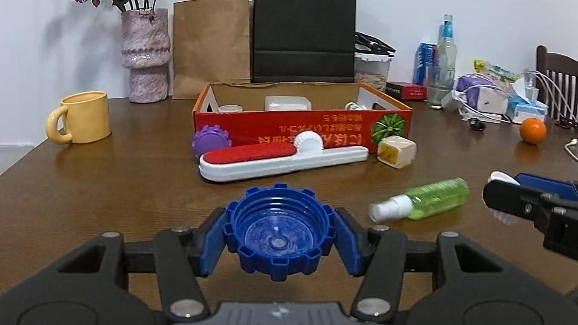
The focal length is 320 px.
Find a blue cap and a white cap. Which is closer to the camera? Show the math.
Blue cap: at (279, 230), depth ≈ 15.0 cm
White cap: at (398, 207), depth ≈ 29.7 cm
Depths: 15.0 < 29.7
Closer: blue cap
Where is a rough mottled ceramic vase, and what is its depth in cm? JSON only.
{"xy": [144, 28], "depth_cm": 69.1}
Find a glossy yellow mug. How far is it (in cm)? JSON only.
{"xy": [82, 111], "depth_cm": 47.6}
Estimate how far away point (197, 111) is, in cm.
43.4
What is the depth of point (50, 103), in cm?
83.2
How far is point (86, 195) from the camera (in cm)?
33.8
